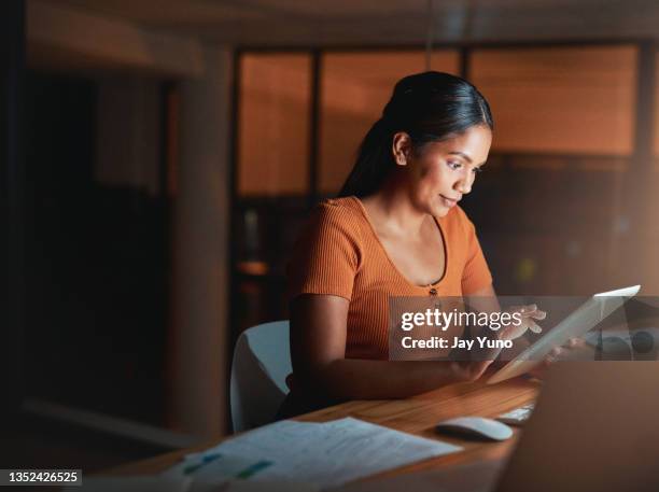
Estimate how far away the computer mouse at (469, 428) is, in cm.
139.2
